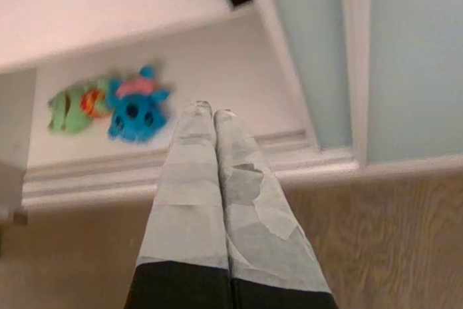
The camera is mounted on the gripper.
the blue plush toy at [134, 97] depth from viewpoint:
39.7in
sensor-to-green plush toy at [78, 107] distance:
42.5in
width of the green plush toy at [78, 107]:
5.6in
